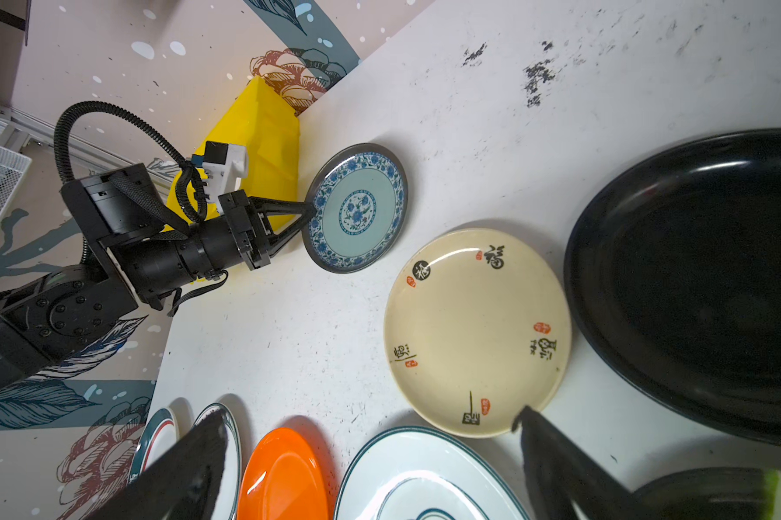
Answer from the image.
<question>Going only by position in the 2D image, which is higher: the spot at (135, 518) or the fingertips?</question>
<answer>the fingertips</answer>
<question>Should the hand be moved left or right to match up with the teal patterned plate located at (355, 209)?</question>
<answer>left</answer>
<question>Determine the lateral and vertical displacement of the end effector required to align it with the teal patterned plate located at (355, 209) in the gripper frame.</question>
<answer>left: 21 millimetres and down: 31 millimetres</answer>
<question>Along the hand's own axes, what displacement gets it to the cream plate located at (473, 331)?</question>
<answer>right: 84 millimetres, down: 73 millimetres and forward: 129 millimetres</answer>
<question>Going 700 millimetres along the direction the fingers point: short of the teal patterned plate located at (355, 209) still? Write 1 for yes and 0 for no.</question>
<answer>0</answer>
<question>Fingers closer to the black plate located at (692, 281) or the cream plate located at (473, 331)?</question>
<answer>the cream plate</answer>
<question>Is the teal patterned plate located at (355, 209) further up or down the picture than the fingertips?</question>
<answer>up</answer>
